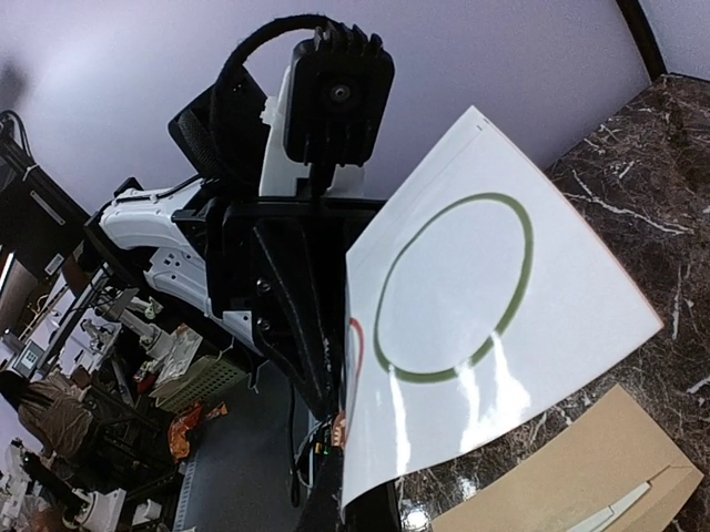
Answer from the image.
Of the surface at (605,42) and the surface at (610,399), the shallower in depth is the surface at (610,399).
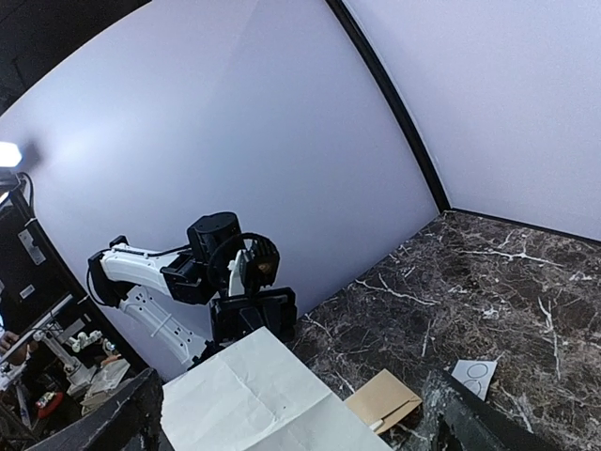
Of the surface at (559,303) and the surface at (30,228), the shallower in depth is the surface at (559,303).
